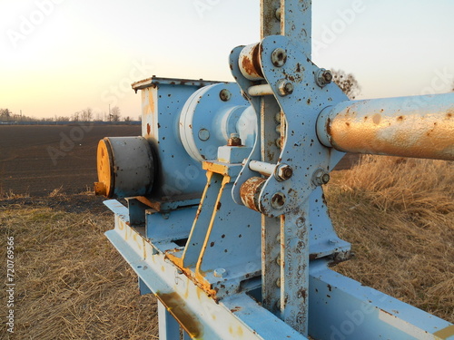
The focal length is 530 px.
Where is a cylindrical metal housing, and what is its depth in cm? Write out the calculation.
Position in the image: (124, 167)
Endpoints: (119, 197), (130, 137)
Size in the image = sqrt((130 - 119)**2 + (197 - 137)**2) = 61 px
True size ~ 16.0 cm
Depth = focal length * true size / size in the image = 530 * 16.0 / 61 = 139.0 cm
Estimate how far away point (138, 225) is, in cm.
156.1
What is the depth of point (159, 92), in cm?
138.1
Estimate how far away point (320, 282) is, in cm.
101.6
